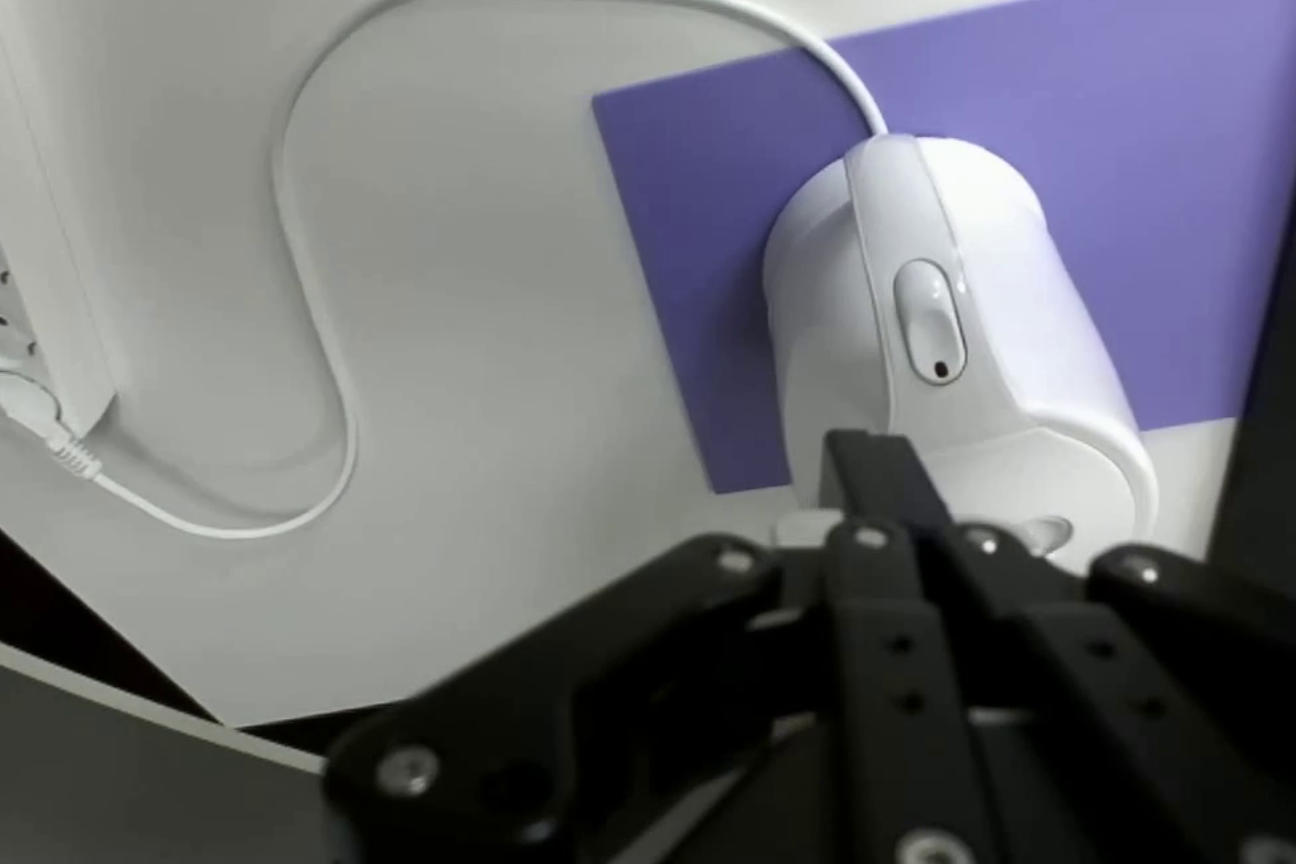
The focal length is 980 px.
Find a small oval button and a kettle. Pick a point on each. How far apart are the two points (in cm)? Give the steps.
Small oval button: pixel (932, 323), depth: about 28.9 cm
Kettle: pixel (1045, 306), depth: about 34.6 cm
Difference across the image: about 5.5 cm
Depth difference = 34.6 - 28.9 = 5.7 cm
Straight-line distance = sqrt(difference across the image^2 + depth difference^2) = sqrt(5.5^2 + 5.7^2) = 7.9 cm
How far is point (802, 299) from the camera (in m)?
0.387
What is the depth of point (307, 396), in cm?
53.5
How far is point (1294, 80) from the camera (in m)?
0.413
